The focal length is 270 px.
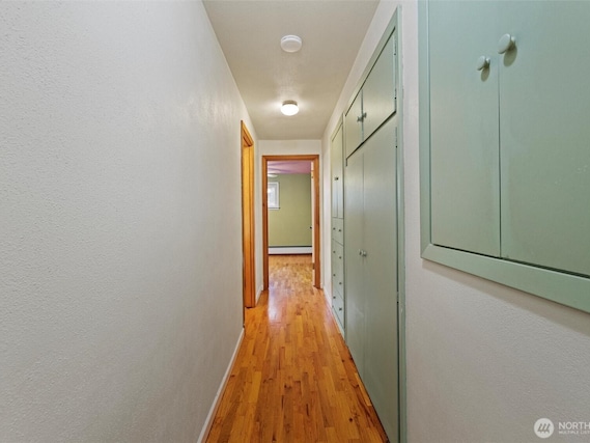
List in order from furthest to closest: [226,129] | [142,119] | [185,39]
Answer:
[226,129], [185,39], [142,119]

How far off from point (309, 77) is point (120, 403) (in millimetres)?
2388

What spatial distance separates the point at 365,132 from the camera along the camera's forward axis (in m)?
1.77

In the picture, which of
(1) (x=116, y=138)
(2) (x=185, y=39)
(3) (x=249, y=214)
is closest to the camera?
(1) (x=116, y=138)

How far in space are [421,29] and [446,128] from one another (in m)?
0.44

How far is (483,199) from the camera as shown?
728 mm

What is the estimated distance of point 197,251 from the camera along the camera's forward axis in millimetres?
1394

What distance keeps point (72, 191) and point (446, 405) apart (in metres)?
1.24

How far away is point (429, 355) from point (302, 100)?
2501 mm

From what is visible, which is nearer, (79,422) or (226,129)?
(79,422)

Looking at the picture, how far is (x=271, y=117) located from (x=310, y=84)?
2.99 feet

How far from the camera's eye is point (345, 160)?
2.38 m

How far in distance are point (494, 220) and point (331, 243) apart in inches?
107

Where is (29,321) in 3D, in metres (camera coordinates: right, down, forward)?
(-0.46, 0.17, 0.48)

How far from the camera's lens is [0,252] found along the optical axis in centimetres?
43

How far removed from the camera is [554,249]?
54 centimetres

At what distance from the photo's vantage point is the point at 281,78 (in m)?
2.32

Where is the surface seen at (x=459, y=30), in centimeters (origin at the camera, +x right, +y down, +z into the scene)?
(49, -56, 80)

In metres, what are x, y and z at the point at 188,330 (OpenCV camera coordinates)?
(-0.48, 0.49, 1.23)

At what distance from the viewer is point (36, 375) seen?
1.62 ft

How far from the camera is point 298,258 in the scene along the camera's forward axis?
743 cm

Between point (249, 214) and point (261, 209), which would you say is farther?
point (261, 209)

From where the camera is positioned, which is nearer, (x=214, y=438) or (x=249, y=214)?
(x=214, y=438)
